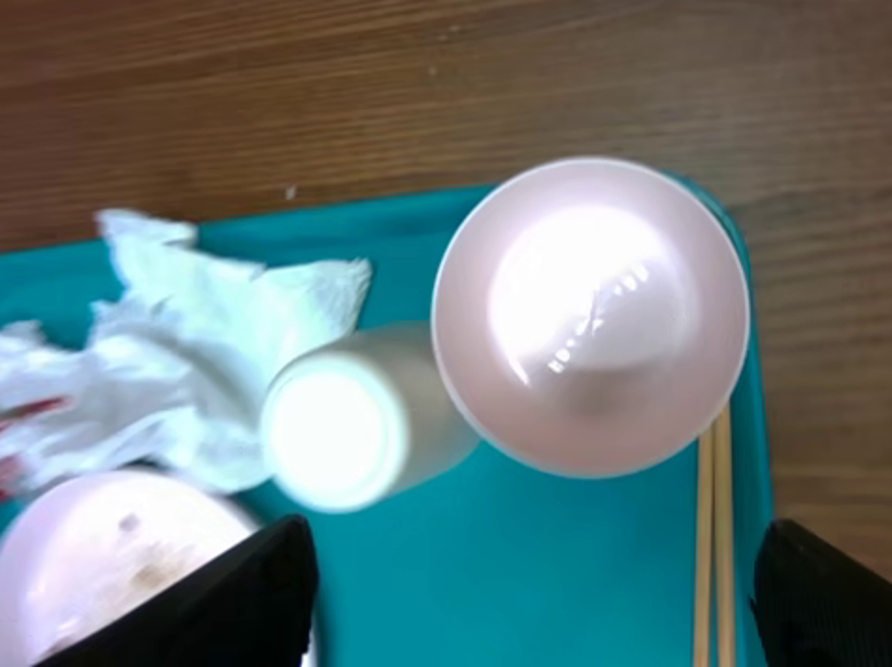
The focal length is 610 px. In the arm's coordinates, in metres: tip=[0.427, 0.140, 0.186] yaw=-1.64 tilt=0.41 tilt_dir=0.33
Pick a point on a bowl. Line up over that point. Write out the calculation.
Bowl: at (591, 309)
Where the gripper would land: (602, 383)
Error right in the image ≈ -0.005 m
Error up in the image ≈ 0.033 m
Image right, in the arm's axes = (cos(yaw), sin(yaw)) = (cos(-1.64), sin(-1.64)) = (-0.069, -0.998)
Image up, in the arm's axes = (-sin(yaw), cos(yaw)) = (0.998, -0.069)
Move = error right · image right + error up · image up = -0.005 · (-0.069, -0.998) + 0.033 · (0.998, -0.069) = (0.033, 0.003) m
Goal = tip + move = (0.427, 0.140) + (0.033, 0.003) = (0.460, 0.143) m
Distance to move = √(0.033² + 0.003²) = 0.033 m
Lined up already (within 0.02 m)? 0.033 ≥ 0.02, so no
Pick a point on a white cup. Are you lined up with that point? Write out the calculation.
White cup: at (364, 430)
Where the gripper would land: (602, 383)
Error right in the image ≈ -0.076 m
Error up in the image ≈ -0.007 m
Image right, in the arm's axes = (cos(yaw), sin(yaw)) = (cos(-1.64), sin(-1.64)) = (-0.069, -0.998)
Image up, in the arm's axes = (-sin(yaw), cos(yaw)) = (0.998, -0.069)
Move = error right · image right + error up · image up = -0.076 · (-0.069, -0.998) + (-0.007) · (0.998, -0.069) = (-0.002, 0.076) m
Goal = tip + move = (0.427, 0.140) + (-0.002, 0.076) = (0.425, 0.216) m
Distance to move = √((-0.002)² + 0.076²) = 0.076 m
Lined up (within 0.02 m)? 0.076 ≥ 0.02, so no
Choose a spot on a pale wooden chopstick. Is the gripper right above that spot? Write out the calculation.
Pale wooden chopstick: at (725, 564)
Where the gripper would land: (602, 383)
Error right in the image ≈ 0.056 m
Error up in the image ≈ -0.079 m
Image right, in the arm's axes = (cos(yaw), sin(yaw)) = (cos(-1.64), sin(-1.64)) = (-0.069, -0.998)
Image up, in the arm's axes = (-sin(yaw), cos(yaw)) = (0.998, -0.069)
Move = error right · image right + error up · image up = 0.056 · (-0.069, -0.998) + (-0.079) · (0.998, -0.069) = (-0.083, -0.050) m
Goal = tip + move = (0.427, 0.140) + (-0.083, -0.050) = (0.344, 0.090) m
Distance to move = √((-0.083)² + (-0.050)²) = 0.097 m
Lined up (within 0.02 m)? 0.097 ≥ 0.02, so no
